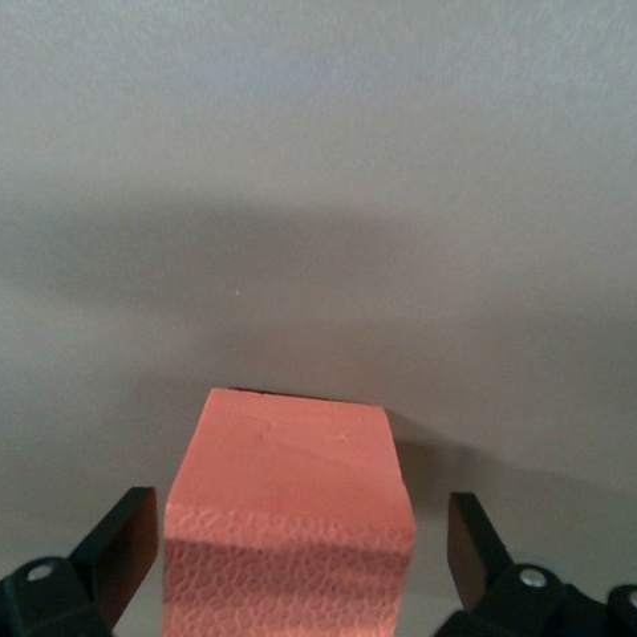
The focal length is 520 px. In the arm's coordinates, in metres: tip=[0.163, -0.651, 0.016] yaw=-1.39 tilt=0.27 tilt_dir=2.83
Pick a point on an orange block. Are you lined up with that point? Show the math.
Orange block: pixel (289, 504)
Where the gripper would land: (303, 518)
Error right in the picture ≈ 0.004 m
Error up in the picture ≈ 0.031 m
Picture right, in the arm's axes = (cos(yaw), sin(yaw)) = (cos(-1.39), sin(-1.39)) = (0.180, -0.984)
Picture up, in the arm's axes = (-sin(yaw), cos(yaw)) = (0.984, 0.180)
Move = error right × picture right + error up × picture up = 0.004 × (0.180, -0.984) + 0.031 × (0.984, 0.180) = (0.031, 0.002) m
New position = tip + move = (0.163, -0.651) + (0.031, 0.002) = (0.194, -0.649) m
Distance to move = √(0.031² + 0.002²) = 0.031 m
Lined up (within 0.02 m)? 0.031 ≥ 0.02, so no
